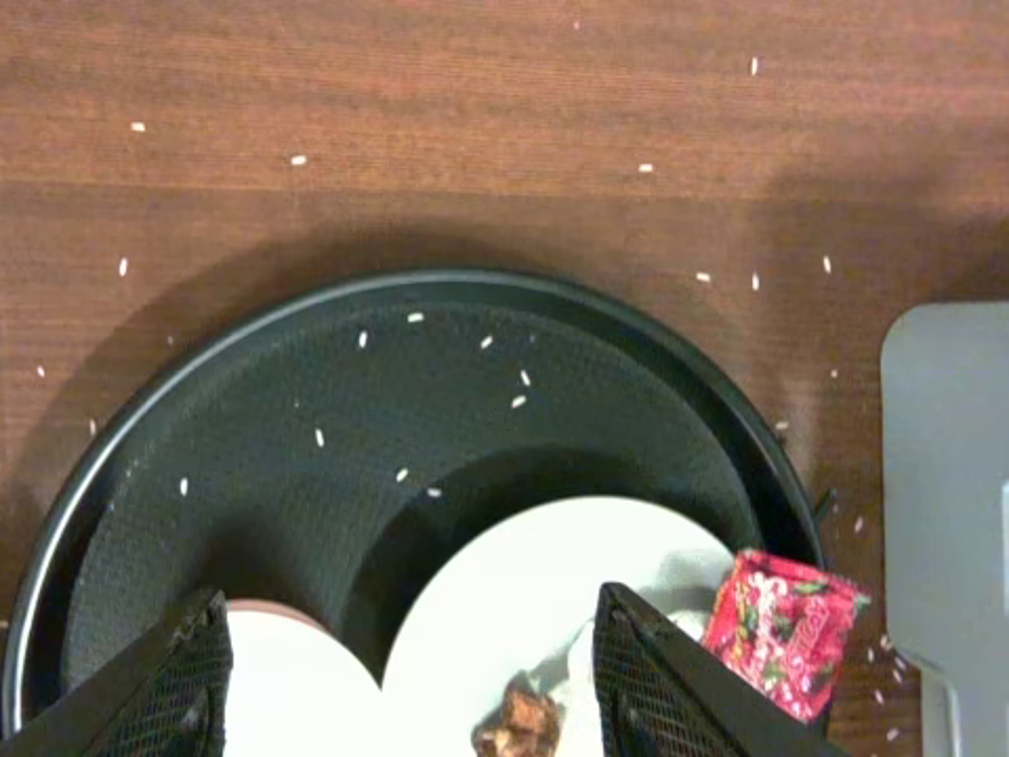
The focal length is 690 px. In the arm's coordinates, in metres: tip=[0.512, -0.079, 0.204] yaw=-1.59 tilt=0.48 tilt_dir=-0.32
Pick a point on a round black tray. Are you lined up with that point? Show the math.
Round black tray: pixel (358, 453)
Where the gripper would land: (343, 458)
Offset right in the picture ≈ 0.007 m
Offset up in the picture ≈ 0.002 m
Picture right, in the arm's axes = (cos(yaw), sin(yaw)) = (cos(-1.59), sin(-1.59)) = (-0.019, -1.000)
Picture up, in the arm's axes = (-sin(yaw), cos(yaw)) = (1.000, -0.019)
Move = offset right · picture right + offset up · picture up = 0.007 · (-0.019, -1.000) + 0.002 · (1.000, -0.019) = (0.002, -0.007) m
New position = tip + move = (0.512, -0.079) + (0.002, -0.007) = (0.514, -0.086) m
Distance to move = √(0.002² + (-0.007)²) = 0.007 m
Lined up (within 0.02 m)? 0.007 < 0.02, so yes
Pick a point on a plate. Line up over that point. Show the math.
Plate: pixel (503, 610)
Where the gripper would land: (343, 458)
Offset right in the picture ≈ 0.072 m
Offset up in the picture ≈ -0.071 m
Picture right, in the arm's axes = (cos(yaw), sin(yaw)) = (cos(-1.59), sin(-1.59)) = (-0.019, -1.000)
Picture up, in the arm's axes = (-sin(yaw), cos(yaw)) = (1.000, -0.019)
Move = offset right · picture right + offset up · picture up = 0.072 · (-0.019, -1.000) + (-0.071) · (1.000, -0.019) = (-0.072, -0.071) m
New position = tip + move = (0.512, -0.079) + (-0.072, -0.071) = (0.440, -0.150) m
Distance to move = √((-0.072)² + (-0.071)²) = 0.101 m
Already lined up (within 0.02 m)? 0.101 ≥ 0.02, so no
